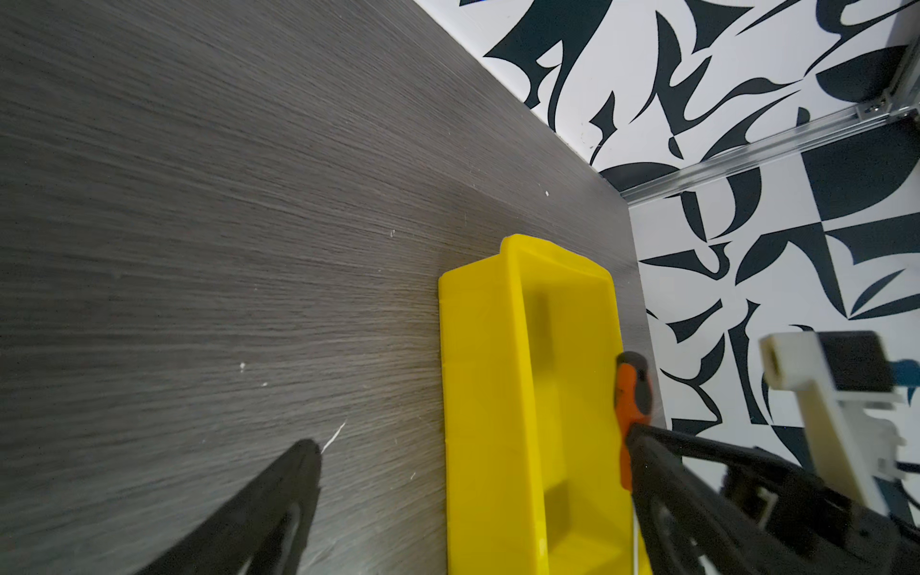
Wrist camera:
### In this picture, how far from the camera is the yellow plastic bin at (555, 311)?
approximately 13.4in

